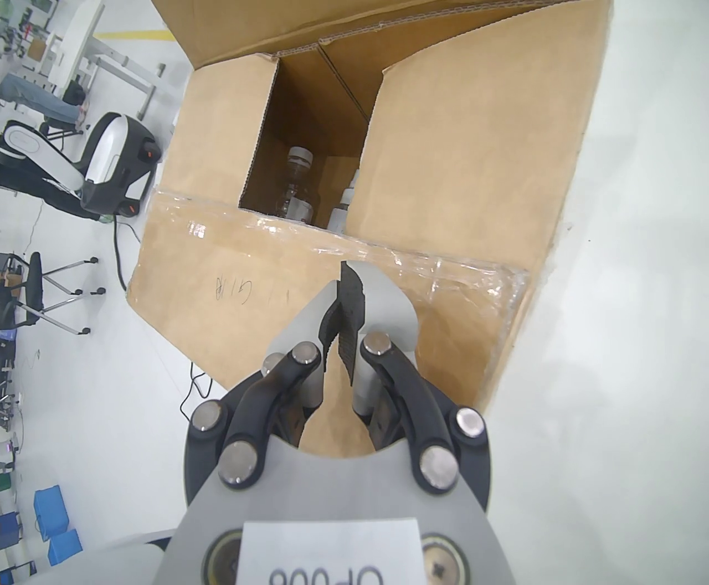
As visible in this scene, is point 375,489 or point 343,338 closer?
point 375,489

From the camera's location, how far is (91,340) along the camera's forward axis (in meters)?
2.135

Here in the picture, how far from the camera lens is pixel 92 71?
2868 millimetres

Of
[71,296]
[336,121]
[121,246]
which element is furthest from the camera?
[71,296]

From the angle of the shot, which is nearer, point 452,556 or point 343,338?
point 452,556

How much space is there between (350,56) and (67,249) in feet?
12.397

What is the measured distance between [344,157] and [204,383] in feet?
4.765

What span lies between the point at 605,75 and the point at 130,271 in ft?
8.109

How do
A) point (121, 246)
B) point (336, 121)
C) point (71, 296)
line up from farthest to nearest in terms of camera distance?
point (71, 296) → point (121, 246) → point (336, 121)

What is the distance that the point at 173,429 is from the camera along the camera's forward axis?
1.483m

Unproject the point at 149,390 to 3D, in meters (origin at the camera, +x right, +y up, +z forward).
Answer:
(-1.209, -0.663, 1.638)

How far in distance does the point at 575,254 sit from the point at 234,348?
27.4 cm

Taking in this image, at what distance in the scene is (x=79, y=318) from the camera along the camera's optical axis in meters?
2.286

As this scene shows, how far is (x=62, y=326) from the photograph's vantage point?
207.9 cm

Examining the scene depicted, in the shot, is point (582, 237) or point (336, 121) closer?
point (582, 237)

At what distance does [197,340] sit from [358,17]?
0.226 meters

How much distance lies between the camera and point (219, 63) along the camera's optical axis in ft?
0.730

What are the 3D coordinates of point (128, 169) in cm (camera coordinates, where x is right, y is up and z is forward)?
(-142.0, 77.6, 171.2)

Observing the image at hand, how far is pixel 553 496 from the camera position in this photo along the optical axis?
7.79 inches

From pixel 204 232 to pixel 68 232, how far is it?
376.2cm

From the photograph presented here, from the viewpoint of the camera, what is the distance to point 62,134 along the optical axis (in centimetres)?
299.9

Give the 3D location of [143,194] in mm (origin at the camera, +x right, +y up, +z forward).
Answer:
(-1440, 658, 1883)

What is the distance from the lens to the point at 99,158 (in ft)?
5.486
